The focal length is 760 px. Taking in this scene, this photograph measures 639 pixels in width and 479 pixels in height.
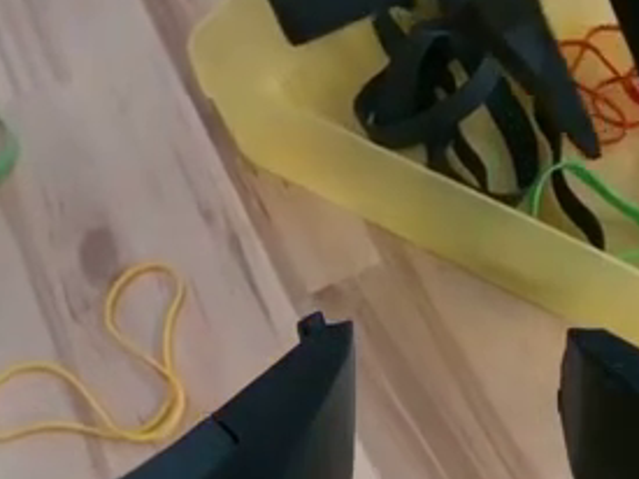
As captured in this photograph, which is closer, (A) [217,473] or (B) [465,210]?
(A) [217,473]

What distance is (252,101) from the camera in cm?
30.9

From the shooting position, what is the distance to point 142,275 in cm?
33.8

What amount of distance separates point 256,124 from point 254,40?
5.6 centimetres

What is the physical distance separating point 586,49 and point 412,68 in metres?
0.102

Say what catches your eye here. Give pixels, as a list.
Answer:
- green rubber band [602,205]

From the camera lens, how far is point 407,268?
1.085 feet

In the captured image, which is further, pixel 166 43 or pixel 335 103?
pixel 166 43

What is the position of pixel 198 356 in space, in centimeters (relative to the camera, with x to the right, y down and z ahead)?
(-4.8, 4.8, 31.7)

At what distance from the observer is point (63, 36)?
41.5 centimetres

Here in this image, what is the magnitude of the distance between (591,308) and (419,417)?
0.262ft

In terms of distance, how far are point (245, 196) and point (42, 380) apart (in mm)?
114

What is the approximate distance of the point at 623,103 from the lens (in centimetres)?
36.4

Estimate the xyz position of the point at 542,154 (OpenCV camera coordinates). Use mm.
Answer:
(105, -40, 348)

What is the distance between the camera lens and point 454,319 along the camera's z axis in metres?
0.317

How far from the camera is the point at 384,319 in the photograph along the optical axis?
319 mm

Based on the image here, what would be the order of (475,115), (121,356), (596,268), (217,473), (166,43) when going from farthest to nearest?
(166,43), (475,115), (121,356), (596,268), (217,473)

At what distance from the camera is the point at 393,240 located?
0.338m
